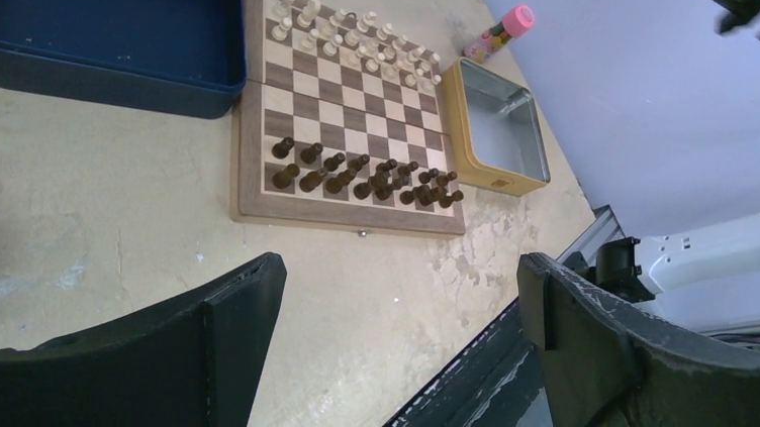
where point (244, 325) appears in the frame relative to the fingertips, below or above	below
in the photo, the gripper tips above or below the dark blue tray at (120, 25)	below
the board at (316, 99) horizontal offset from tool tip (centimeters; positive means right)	-11.8
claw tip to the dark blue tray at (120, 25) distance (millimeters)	415
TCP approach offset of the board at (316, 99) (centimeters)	32.2
